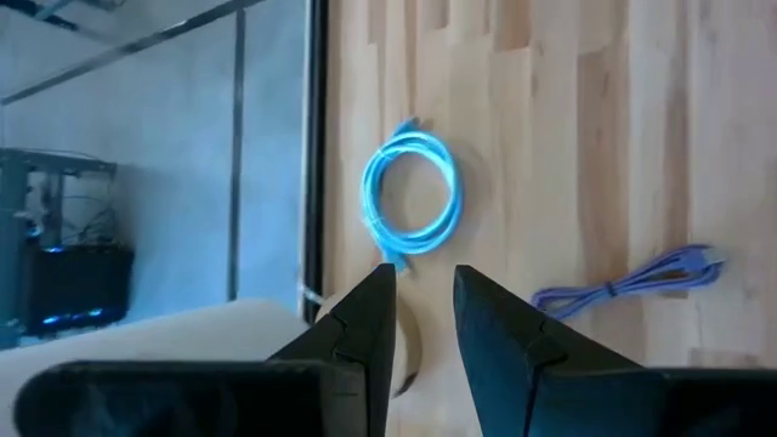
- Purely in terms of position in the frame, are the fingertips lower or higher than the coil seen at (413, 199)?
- Lower.
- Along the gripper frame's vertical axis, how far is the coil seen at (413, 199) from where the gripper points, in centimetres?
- 8.2 centimetres down.
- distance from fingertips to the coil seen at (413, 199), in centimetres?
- 36.9 centimetres.
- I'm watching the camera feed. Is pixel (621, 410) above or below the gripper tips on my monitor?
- Below.
